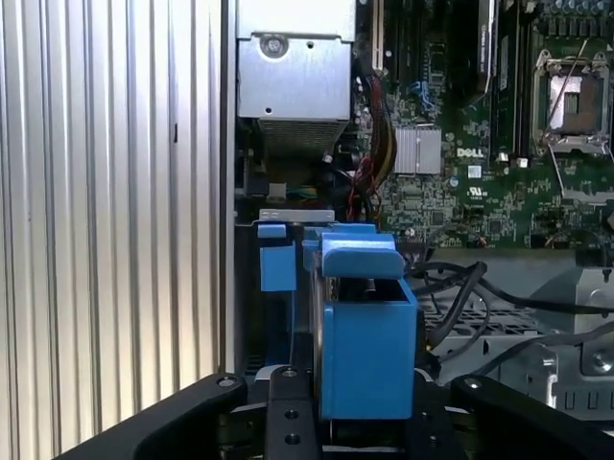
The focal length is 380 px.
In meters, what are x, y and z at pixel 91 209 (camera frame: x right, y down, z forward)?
(-0.205, -0.025, 0.360)

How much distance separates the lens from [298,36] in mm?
210

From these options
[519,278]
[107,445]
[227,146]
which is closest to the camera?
[107,445]

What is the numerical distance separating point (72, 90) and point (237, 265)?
0.863 feet

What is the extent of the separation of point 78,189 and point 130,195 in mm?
49

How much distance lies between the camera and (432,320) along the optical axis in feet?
1.11

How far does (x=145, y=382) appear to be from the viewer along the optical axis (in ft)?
1.21

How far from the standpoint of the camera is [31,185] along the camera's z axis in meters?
0.35

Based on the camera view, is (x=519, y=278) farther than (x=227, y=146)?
Yes

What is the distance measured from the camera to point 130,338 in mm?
366

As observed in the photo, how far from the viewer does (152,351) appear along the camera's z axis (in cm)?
36.8

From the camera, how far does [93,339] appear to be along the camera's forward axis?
36.5cm

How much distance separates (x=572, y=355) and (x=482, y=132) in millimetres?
210

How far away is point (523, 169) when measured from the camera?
14.61 inches

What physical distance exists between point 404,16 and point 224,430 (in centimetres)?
38.0

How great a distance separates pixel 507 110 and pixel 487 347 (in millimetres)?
213

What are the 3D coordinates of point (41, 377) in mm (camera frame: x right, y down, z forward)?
(-254, 136, 360)

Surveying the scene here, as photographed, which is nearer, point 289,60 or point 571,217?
point 289,60

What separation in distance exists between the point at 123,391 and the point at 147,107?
0.28 m

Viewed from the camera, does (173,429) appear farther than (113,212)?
No

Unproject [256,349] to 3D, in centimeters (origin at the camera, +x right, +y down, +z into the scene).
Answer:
(-3.9, 9.1, 30.2)

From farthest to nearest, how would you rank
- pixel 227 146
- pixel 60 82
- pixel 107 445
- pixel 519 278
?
pixel 519 278, pixel 60 82, pixel 227 146, pixel 107 445

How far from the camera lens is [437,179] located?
36.6 centimetres
